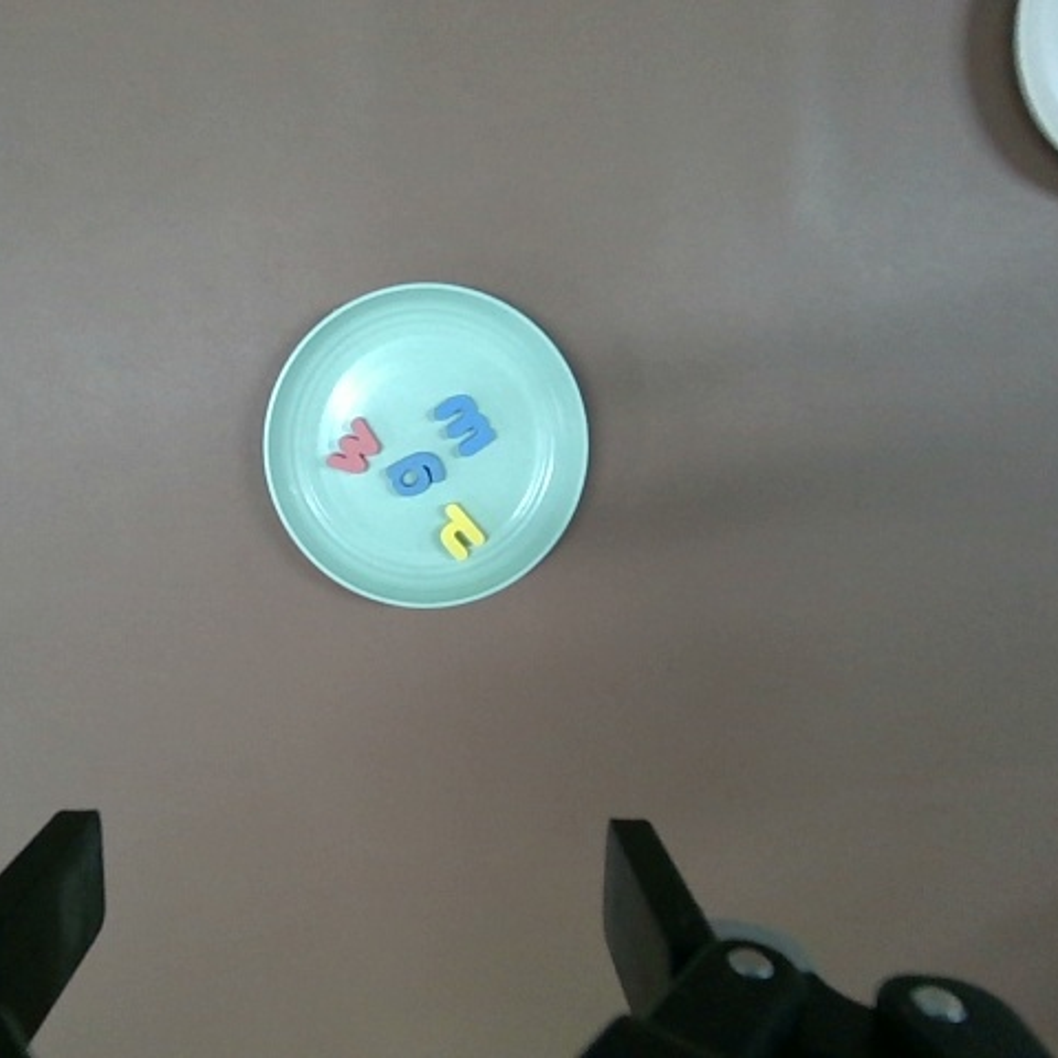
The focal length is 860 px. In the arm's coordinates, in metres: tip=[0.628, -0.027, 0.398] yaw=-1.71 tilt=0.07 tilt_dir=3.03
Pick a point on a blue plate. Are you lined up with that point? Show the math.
Blue plate: pixel (426, 417)
Going straight down, the gripper lands at: (393, 537)
Error right in the picture: about 0.024 m
Error up in the picture: about 0.077 m
Picture right, in the arm's axes = (cos(yaw), sin(yaw)) = (cos(-1.71), sin(-1.71)) = (-0.139, -0.990)
Picture up, in the arm's axes = (-sin(yaw), cos(yaw)) = (0.990, -0.139)
Move = error right * picture right + error up * picture up = 0.024 * (-0.139, -0.990) + 0.077 * (0.990, -0.139) = (0.073, -0.034) m
Target = tip + move = (0.628, -0.027) + (0.073, -0.034) = (0.701, -0.061) m
Distance to move = sqrt(0.073^2 + (-0.034)^2) = 0.081 m
Lined up (within 0.02 m)? 0.081 >= 0.02, so no
